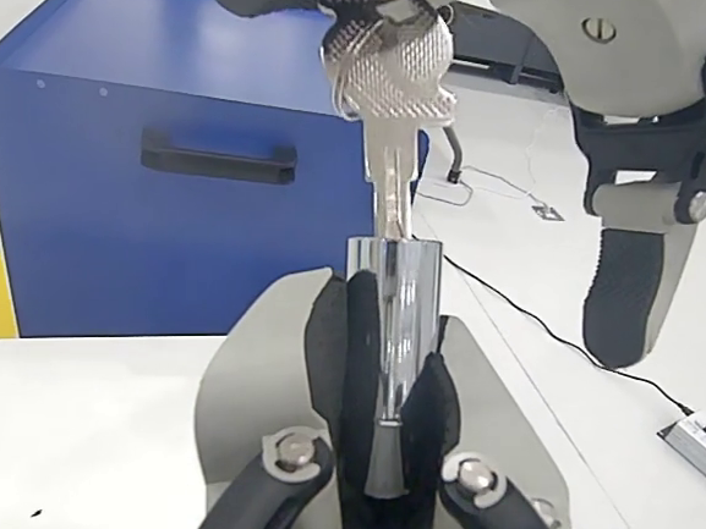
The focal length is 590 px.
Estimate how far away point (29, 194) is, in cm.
53.3
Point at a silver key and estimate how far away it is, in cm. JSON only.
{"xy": [387, 48], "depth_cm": 11.0}
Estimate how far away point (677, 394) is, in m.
1.804
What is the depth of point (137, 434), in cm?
48.1
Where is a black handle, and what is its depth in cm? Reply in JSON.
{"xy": [158, 155], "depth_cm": 52.2}
